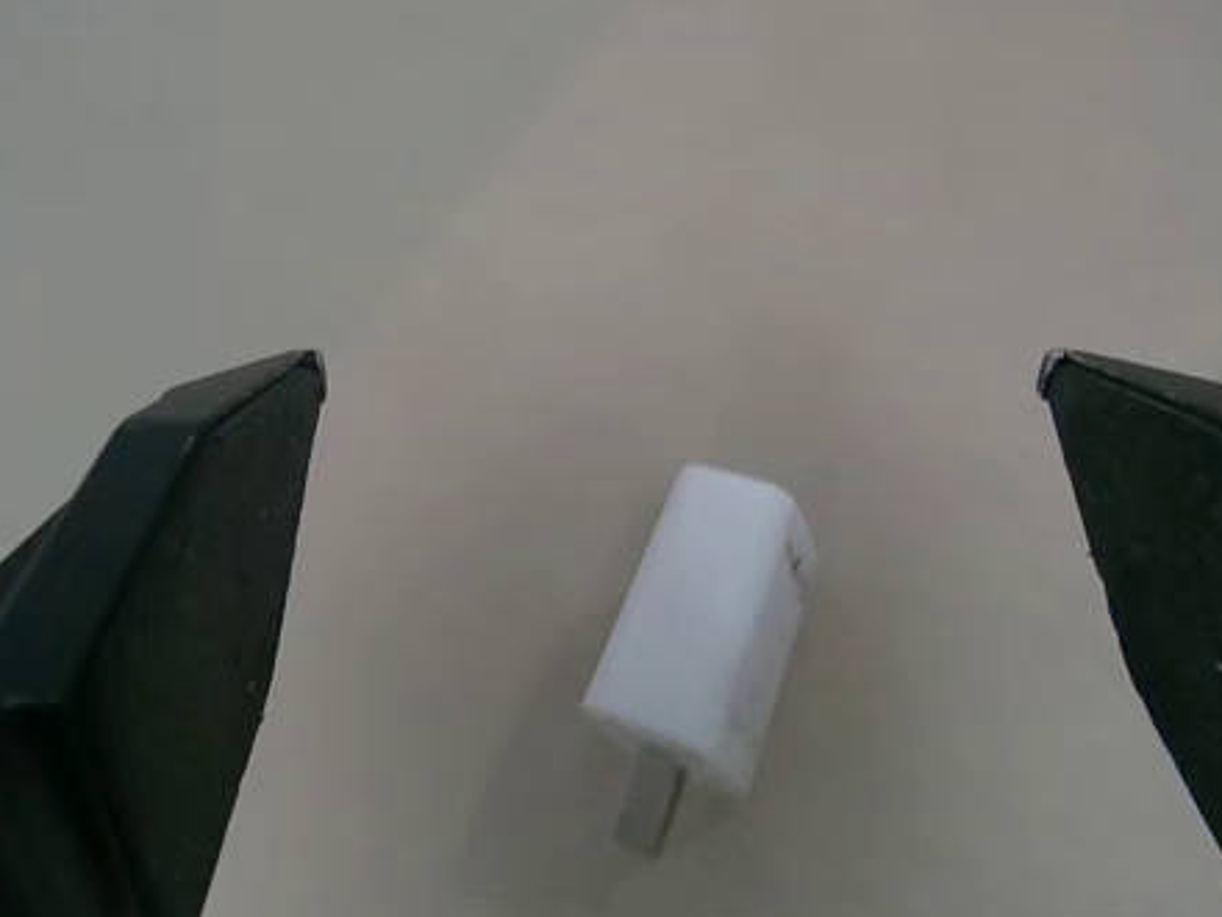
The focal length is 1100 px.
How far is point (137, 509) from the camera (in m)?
0.068
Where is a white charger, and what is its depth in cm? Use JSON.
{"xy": [706, 632], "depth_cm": 17.3}
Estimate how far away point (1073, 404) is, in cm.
9.8
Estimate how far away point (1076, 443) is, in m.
0.098
